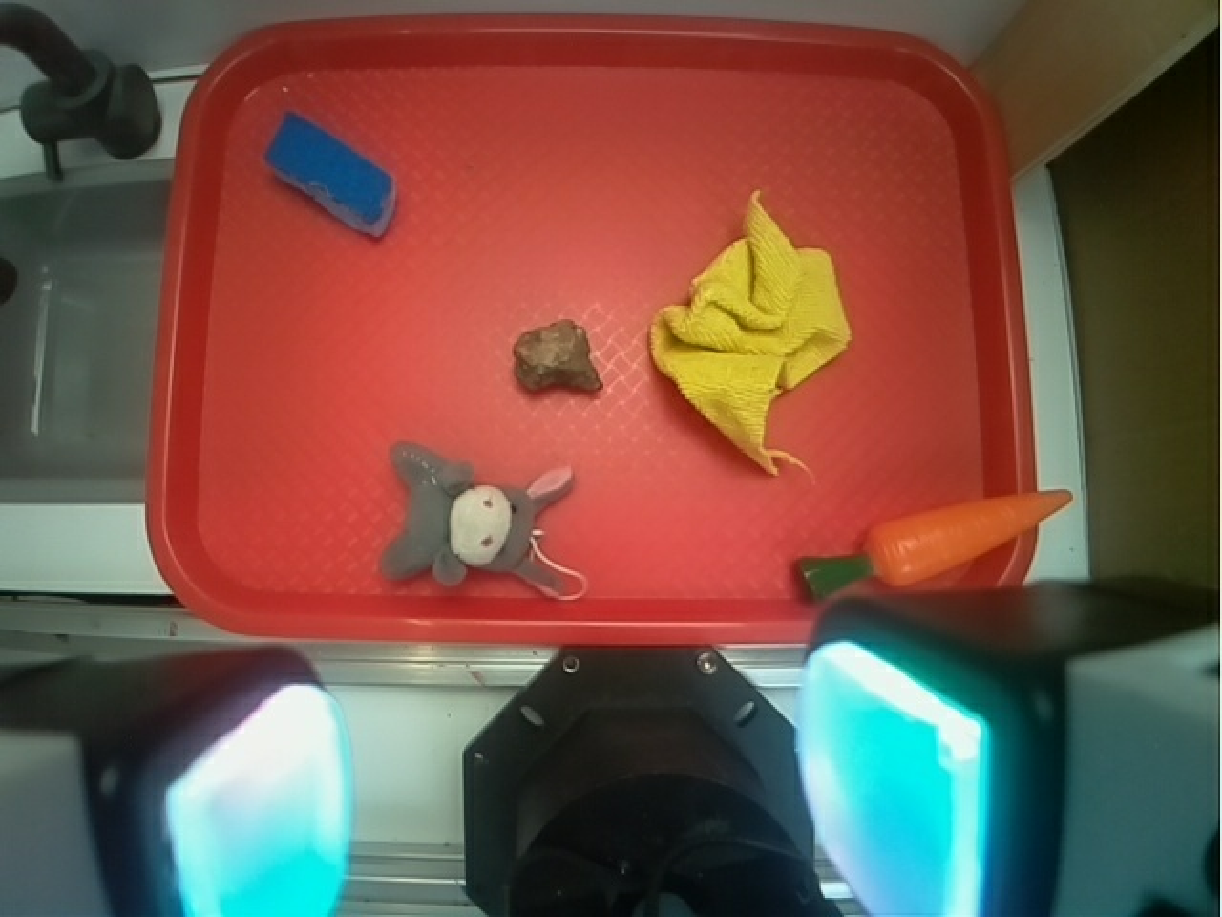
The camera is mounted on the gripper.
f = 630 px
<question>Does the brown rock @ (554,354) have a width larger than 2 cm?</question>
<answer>yes</answer>
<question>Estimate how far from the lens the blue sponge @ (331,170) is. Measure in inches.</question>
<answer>It's roughly 11.2 in from the lens.</answer>
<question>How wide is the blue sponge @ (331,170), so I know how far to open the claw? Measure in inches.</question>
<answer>It's about 1.2 in across.</answer>
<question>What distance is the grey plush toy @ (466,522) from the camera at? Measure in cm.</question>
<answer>Depth: 25.4 cm.</answer>
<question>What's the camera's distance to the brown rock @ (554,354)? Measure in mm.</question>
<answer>Around 267 mm.</answer>
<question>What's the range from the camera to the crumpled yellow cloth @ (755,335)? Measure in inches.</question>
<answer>The depth is 10.9 in.</answer>
